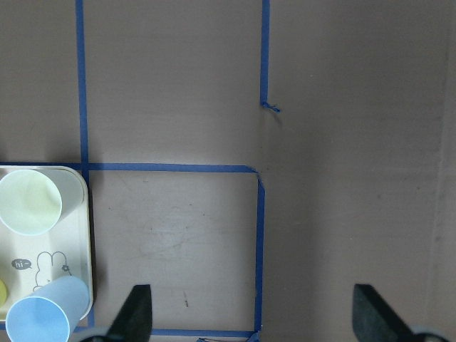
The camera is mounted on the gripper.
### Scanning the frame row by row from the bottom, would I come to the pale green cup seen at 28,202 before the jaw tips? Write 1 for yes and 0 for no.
0

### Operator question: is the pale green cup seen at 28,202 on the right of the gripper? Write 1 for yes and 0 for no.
0

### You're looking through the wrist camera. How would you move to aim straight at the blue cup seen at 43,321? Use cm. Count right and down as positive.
[-26.2, 17.1]

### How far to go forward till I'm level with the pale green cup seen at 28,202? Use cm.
27.8

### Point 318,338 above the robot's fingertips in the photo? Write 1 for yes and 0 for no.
0

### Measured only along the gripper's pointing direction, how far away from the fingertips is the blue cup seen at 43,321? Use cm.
25.6

